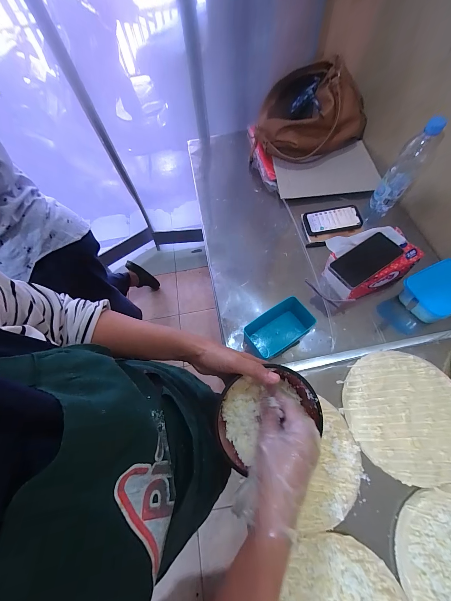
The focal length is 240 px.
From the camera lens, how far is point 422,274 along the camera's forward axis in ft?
1.792

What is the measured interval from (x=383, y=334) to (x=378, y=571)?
1.477ft

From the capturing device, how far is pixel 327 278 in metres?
0.617

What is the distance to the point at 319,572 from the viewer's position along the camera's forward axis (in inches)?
12.95

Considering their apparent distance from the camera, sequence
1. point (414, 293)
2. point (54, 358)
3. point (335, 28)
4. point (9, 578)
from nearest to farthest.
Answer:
point (9, 578) < point (54, 358) < point (414, 293) < point (335, 28)

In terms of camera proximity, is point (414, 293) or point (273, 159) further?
point (273, 159)

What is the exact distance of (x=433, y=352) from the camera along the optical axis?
46.2 centimetres

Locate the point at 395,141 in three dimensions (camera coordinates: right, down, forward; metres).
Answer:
(0.537, -0.499, 0.752)

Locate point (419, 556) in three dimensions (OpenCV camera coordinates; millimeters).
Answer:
(272, 358, 335)

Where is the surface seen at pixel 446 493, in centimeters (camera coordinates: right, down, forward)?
(33.7, 29.4, 36.4)

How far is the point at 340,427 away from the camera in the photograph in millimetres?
403

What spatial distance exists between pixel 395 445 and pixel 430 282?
366mm

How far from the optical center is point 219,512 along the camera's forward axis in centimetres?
97.9

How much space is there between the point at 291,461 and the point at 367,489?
0.251 m

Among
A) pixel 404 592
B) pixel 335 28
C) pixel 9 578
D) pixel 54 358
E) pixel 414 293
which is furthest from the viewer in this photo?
pixel 335 28

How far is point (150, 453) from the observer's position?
0.724 feet

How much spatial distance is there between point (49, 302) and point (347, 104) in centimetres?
88.5

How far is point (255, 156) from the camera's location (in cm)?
82.3

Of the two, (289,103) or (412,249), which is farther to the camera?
(289,103)

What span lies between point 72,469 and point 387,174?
840 mm

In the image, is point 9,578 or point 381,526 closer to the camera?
point 9,578

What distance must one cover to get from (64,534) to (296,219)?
78.3 centimetres

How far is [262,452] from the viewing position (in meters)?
0.266
